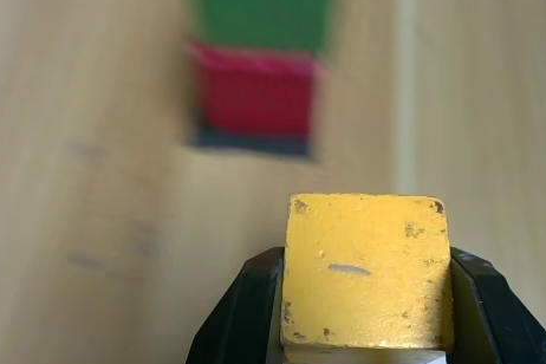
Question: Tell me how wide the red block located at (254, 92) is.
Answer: 3.9 cm

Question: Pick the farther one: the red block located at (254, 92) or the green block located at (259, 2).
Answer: the red block

